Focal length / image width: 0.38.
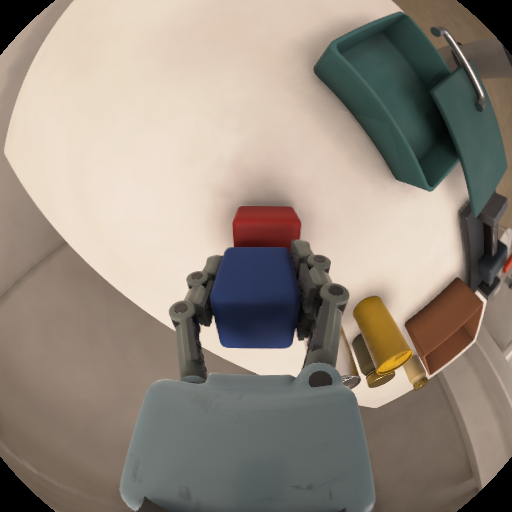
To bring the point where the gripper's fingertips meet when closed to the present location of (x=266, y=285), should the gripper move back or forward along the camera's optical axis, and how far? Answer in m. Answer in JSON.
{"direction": "back", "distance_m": 0.039}

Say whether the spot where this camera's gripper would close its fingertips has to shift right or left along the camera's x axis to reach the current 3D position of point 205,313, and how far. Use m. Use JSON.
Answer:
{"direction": "left", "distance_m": 0.029}

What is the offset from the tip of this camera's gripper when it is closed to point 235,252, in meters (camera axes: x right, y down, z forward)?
(-0.015, -0.014, -0.006)

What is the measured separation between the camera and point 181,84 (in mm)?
136

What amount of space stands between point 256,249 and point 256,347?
6.9 centimetres

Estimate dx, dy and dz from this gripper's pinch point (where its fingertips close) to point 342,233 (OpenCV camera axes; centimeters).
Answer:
(10.2, -3.8, 7.1)

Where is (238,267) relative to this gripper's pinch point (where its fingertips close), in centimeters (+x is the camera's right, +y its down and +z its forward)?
(-1.2, -0.4, -2.3)

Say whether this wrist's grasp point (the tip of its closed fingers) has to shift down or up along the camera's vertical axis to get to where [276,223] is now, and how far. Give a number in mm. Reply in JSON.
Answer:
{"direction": "up", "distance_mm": 38}

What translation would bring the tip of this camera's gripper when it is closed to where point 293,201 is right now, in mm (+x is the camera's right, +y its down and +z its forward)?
(39, -69, 55)

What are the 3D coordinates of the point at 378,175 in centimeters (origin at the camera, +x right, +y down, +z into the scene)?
(13.9, -9.1, 17.9)

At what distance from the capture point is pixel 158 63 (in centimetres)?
11.9

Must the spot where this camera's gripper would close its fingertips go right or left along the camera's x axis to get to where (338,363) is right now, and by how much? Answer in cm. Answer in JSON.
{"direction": "right", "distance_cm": 9.3}

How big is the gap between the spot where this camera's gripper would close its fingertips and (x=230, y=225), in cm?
8.8

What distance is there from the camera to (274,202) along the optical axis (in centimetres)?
20.2

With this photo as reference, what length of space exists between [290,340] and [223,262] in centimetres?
6.7

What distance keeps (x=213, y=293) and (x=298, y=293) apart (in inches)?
1.78

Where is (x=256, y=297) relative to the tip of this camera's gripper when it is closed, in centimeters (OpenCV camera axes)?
(0.0, 1.0, -4.6)

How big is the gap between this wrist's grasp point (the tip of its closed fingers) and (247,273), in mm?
30

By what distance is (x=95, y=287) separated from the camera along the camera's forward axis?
32.94 inches

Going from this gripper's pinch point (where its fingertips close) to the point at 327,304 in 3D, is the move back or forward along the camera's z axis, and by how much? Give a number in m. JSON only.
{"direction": "back", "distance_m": 0.064}
